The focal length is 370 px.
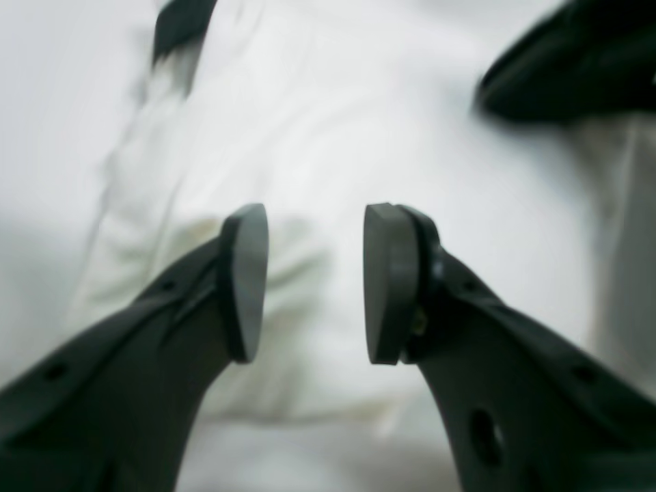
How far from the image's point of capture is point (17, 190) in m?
0.194

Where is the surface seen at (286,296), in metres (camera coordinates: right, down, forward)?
(-0.021, 0.026, 0.190)

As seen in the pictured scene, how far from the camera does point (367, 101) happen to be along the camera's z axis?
201 mm

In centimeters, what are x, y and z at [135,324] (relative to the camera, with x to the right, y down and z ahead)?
(-3.6, 1.5, 6.9)

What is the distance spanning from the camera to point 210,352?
0.089m

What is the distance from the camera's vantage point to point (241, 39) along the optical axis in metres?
0.198

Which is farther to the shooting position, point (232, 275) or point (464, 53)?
point (464, 53)

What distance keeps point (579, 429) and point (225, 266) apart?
73mm

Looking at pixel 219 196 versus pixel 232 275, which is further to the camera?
pixel 219 196

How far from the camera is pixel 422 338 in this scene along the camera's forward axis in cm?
9.3

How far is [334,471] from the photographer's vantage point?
0.609 feet

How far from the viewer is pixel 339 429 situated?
7.36 inches

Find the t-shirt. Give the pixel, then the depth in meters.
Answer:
[324, 124], 0.199 meters

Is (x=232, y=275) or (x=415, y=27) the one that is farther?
(x=415, y=27)

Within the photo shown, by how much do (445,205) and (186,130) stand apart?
0.143 m

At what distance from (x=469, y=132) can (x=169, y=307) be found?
181 mm

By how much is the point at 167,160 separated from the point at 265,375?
0.402ft

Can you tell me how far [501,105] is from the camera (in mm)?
198
